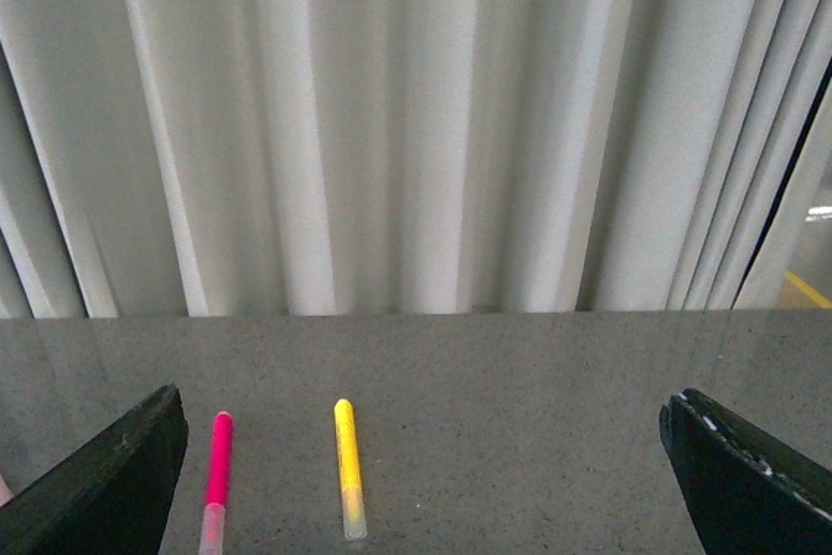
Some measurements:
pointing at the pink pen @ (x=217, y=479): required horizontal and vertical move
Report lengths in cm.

Left 12.2 cm; down 28.5 cm

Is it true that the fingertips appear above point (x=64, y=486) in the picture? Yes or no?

Yes

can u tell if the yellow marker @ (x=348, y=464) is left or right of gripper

Left

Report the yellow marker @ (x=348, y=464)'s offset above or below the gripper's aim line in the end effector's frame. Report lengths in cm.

Down 28.5 cm

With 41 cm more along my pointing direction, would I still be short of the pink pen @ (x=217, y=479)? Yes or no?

No

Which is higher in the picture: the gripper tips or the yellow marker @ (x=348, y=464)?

The gripper tips

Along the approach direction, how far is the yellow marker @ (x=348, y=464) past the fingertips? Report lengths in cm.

24.3 cm

